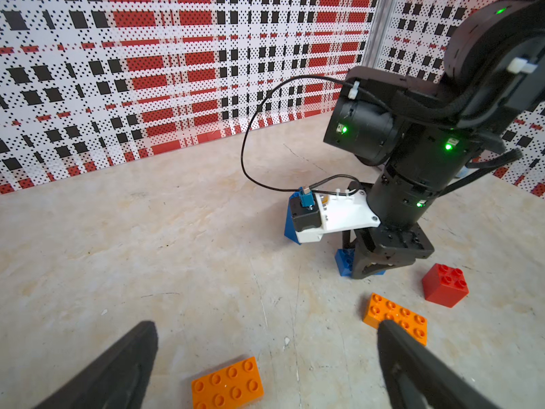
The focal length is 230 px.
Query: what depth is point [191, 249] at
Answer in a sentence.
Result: Looking through the camera, point [191, 249] is about 0.344 meters away.
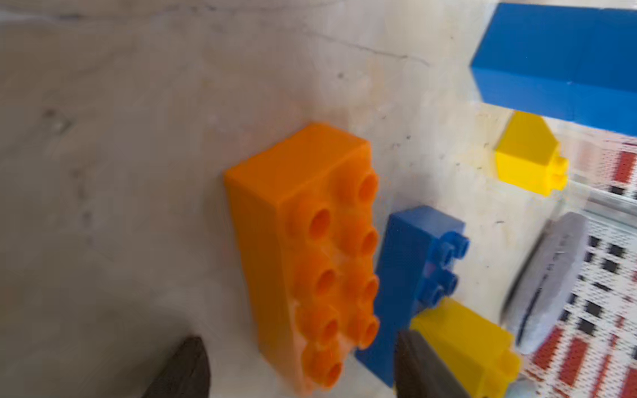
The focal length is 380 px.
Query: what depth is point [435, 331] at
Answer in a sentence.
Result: Looking through the camera, point [435, 331] is about 0.154 meters away.
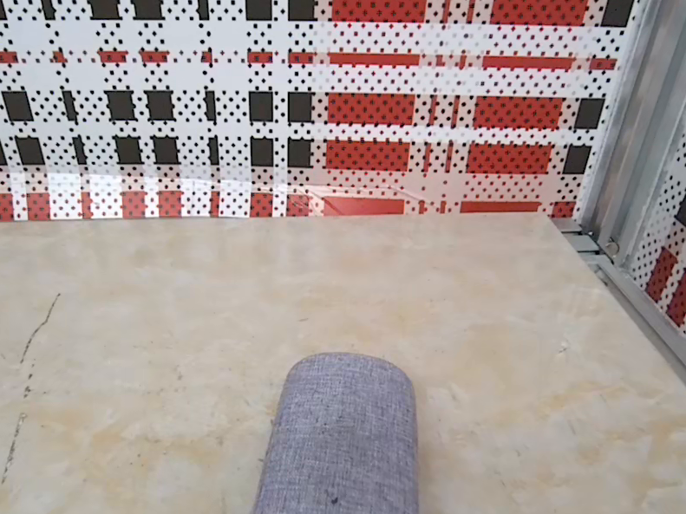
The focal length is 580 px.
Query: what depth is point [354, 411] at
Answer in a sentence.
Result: Looking through the camera, point [354, 411] is about 0.238 meters away.
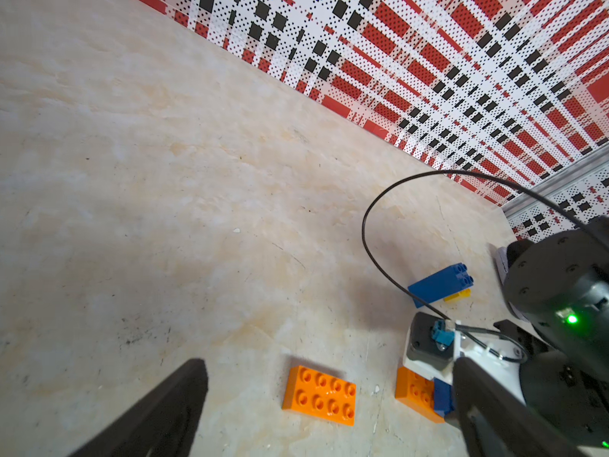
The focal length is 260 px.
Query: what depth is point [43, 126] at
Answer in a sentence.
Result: Looking through the camera, point [43, 126] is about 0.245 meters away.
